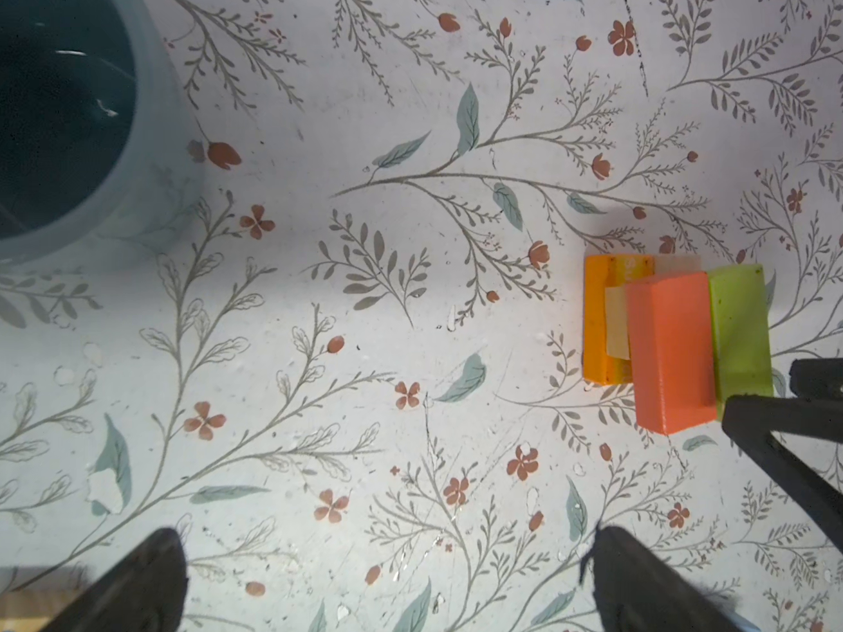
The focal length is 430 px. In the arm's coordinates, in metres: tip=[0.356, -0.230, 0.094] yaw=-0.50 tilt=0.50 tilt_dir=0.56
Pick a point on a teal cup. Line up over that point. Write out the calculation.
Teal cup: pixel (151, 144)
Spot straight below the gripper: (333, 426)
Error right in the picture ≈ -0.049 m
Error up in the picture ≈ 0.085 m
Picture right, in the arm's axes = (cos(yaw), sin(yaw)) = (cos(-0.50), sin(-0.50)) = (0.878, -0.479)
Picture up, in the arm's axes = (-sin(yaw), cos(yaw)) = (0.479, 0.878)
Move = error right · picture right + error up · picture up = -0.049 · (0.878, -0.479) + 0.085 · (0.479, 0.878) = (-0.002, 0.098) m
Target = tip + move = (0.356, -0.230) + (-0.002, 0.098) = (0.354, -0.132) m
Distance to move = √((-0.002)² + 0.098²) = 0.098 m
Lined up before moving (within 0.02 m)? 0.098 ≥ 0.02, so no
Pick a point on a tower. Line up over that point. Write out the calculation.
Tower: pixel (676, 346)
Spot straight below the gripper: (333, 426)
Error right in the picture ≈ 0.134 m
Error up in the picture ≈ 0.032 m
Picture right, in the arm's axes = (cos(yaw), sin(yaw)) = (cos(-0.50), sin(-0.50)) = (0.878, -0.479)
Picture up, in the arm's axes = (-sin(yaw), cos(yaw)) = (0.479, 0.878)
Move = error right · picture right + error up · picture up = 0.134 · (0.878, -0.479) + 0.032 · (0.479, 0.878) = (0.133, -0.036) m
Target = tip + move = (0.356, -0.230) + (0.133, -0.036) = (0.489, -0.266) m
Distance to move = √(0.133² + (-0.036)²) = 0.138 m
Lined up before moving (within 0.02 m)? 0.138 ≥ 0.02, so no
